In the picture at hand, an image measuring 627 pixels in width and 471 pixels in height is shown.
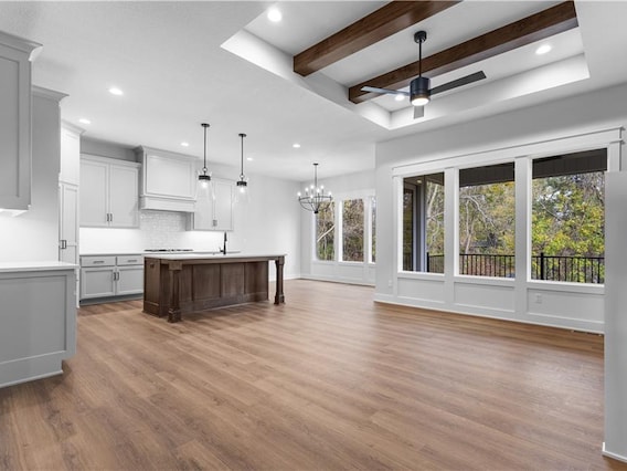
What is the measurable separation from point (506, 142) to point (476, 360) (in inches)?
128

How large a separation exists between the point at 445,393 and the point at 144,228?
6685mm

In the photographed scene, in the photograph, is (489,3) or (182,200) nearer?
(489,3)

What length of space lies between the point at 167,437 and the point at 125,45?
334 cm

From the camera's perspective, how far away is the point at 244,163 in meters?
8.24

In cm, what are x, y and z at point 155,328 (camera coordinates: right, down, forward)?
(-202, 119, 443)

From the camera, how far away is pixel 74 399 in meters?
2.48

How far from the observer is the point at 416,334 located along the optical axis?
4.06 metres

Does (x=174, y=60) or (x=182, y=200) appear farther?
(x=182, y=200)

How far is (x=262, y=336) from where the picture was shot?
400 cm

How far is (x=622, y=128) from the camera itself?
3856mm

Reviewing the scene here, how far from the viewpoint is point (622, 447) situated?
5.69 ft

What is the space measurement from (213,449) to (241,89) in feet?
12.3

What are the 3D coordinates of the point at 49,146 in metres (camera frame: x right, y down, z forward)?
(-3.21, -1.08, 4.27)

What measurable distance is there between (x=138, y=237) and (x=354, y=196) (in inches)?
208

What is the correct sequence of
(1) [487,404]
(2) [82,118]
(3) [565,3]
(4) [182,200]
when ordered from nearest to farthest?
(1) [487,404], (3) [565,3], (2) [82,118], (4) [182,200]

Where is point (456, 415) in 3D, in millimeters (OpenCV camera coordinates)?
(937, 1172, 2182)

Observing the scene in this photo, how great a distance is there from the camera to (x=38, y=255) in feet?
13.6

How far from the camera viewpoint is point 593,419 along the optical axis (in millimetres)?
2112

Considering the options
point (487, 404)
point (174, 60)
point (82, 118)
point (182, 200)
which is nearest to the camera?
point (487, 404)

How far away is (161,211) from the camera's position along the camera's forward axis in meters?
7.53

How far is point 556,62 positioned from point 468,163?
162 cm

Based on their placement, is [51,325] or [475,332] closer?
[51,325]
